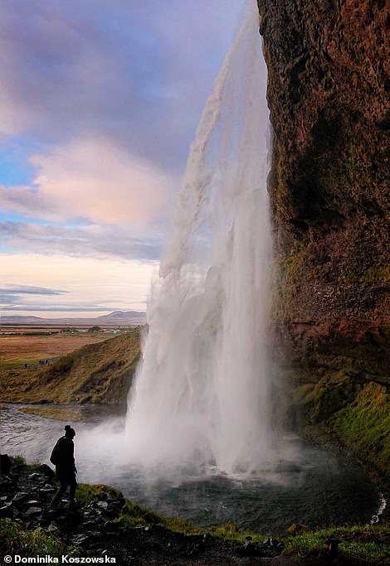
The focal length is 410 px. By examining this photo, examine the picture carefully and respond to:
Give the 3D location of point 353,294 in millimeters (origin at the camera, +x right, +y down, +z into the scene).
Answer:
(7952, 581, 20703)

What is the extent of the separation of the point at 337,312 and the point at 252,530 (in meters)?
11.8

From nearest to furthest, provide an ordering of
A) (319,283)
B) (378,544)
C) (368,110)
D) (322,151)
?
(378,544), (368,110), (322,151), (319,283)

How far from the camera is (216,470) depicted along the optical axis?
2045 centimetres

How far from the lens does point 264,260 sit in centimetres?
2781

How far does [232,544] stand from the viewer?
12.2m

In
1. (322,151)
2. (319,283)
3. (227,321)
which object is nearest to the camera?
(322,151)

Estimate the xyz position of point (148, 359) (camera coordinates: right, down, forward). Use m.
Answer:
(-3.65, 5.95, 32.25)

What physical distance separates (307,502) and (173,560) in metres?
8.00

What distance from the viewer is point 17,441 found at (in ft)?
89.0

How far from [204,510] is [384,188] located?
14303 mm

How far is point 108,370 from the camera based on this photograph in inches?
2021

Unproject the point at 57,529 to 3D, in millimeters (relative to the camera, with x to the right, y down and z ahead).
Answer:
(-3716, 6692, 11195)

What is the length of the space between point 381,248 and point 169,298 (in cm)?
1755

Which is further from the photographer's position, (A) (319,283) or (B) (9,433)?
(B) (9,433)

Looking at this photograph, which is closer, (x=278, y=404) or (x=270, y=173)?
(x=270, y=173)

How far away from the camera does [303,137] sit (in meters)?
18.1

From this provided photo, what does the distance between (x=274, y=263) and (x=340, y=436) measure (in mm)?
12079

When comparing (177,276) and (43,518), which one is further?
(177,276)

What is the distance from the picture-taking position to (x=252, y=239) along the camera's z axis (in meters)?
27.9

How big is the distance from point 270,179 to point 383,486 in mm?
16306

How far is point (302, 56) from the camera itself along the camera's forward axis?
17.0 meters

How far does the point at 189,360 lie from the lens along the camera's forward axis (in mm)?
31172
